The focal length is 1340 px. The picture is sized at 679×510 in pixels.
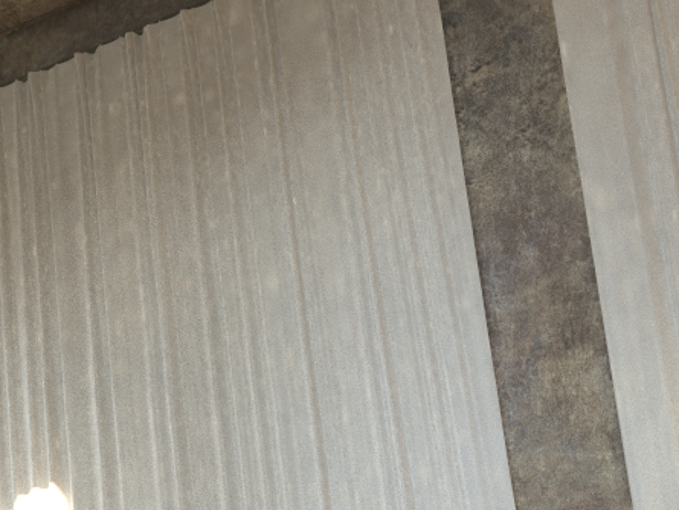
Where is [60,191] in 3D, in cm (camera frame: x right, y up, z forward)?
(-270, 59, 1329)

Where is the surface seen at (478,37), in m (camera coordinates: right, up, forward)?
(1.18, 1.80, 12.01)

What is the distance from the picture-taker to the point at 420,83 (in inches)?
470

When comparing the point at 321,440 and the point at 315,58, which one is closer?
the point at 321,440

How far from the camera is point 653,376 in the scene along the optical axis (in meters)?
10.1

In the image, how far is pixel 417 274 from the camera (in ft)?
37.1

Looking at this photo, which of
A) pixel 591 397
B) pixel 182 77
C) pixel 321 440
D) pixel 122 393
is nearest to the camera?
pixel 591 397

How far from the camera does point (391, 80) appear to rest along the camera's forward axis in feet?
39.6

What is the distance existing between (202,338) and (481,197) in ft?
9.01

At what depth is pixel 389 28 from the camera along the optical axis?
40.1 feet

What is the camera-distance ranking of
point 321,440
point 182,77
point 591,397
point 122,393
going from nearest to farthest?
1. point 591,397
2. point 321,440
3. point 122,393
4. point 182,77

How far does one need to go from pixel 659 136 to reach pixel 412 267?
2193 mm

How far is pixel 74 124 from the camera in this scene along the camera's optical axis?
1350cm

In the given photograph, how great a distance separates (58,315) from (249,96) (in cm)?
270

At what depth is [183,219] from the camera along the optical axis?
12549 mm

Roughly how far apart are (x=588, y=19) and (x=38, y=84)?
5.56m

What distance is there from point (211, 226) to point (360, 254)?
1.59 meters

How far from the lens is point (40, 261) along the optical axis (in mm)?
13117

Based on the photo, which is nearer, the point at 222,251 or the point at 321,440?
the point at 321,440

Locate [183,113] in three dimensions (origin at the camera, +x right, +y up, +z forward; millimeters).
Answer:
(-1448, 1276, 12935)

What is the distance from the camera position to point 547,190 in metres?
11.3

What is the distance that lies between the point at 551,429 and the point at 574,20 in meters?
3.36
